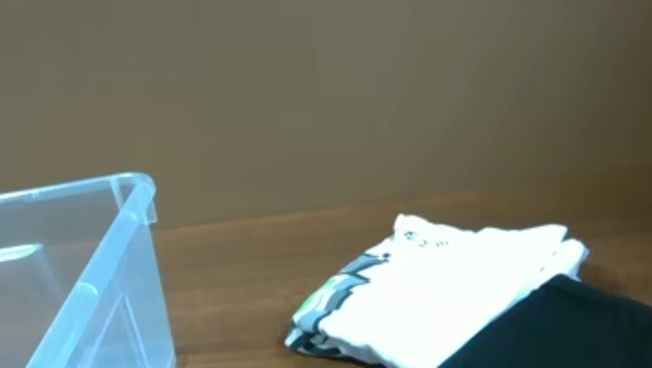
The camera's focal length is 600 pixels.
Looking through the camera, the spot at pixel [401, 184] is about six hundred nineteen millimetres away.
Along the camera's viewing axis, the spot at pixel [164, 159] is six hundred nine millimetres out.
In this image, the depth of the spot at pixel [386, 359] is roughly three hundred sixty-three millimetres.
